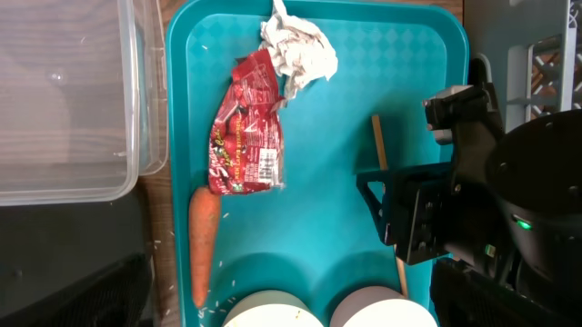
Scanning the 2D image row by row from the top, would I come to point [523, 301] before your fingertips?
Nope.
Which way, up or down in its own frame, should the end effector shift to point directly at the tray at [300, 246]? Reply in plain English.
In the gripper's frame, pointing straight at the tray at [300, 246] requires the gripper to move down.
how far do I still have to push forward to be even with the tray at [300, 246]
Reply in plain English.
Measured along the approach axis, the fingertips are short of the tray at [300, 246] by 18.1 cm.
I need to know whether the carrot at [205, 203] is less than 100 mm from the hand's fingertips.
nope
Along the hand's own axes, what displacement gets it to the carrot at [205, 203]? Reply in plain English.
In the end effector's own frame, reaching the carrot at [205, 203] takes a move of 8.1 cm to the left, 8.2 cm down and 16.2 cm forward.
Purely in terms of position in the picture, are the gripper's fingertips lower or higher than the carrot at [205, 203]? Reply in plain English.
In the picture, the gripper's fingertips appear lower than the carrot at [205, 203].
